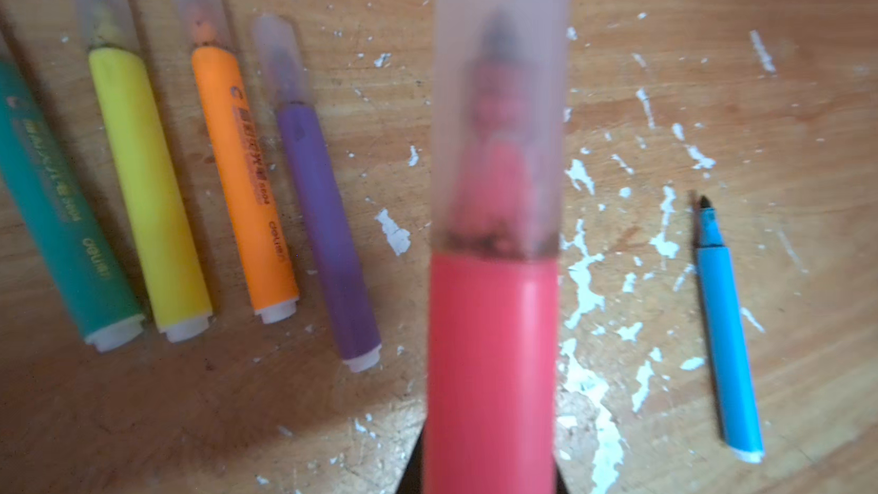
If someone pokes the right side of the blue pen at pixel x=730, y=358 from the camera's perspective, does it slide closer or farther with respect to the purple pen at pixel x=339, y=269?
Closer.
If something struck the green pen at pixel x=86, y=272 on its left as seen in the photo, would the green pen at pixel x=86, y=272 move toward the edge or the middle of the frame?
The middle.
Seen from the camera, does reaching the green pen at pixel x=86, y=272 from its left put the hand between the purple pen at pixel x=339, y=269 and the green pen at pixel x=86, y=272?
No.
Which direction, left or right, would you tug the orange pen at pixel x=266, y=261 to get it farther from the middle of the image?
Left.
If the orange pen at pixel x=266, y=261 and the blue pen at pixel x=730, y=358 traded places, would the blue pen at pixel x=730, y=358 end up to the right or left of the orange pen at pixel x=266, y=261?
Left.
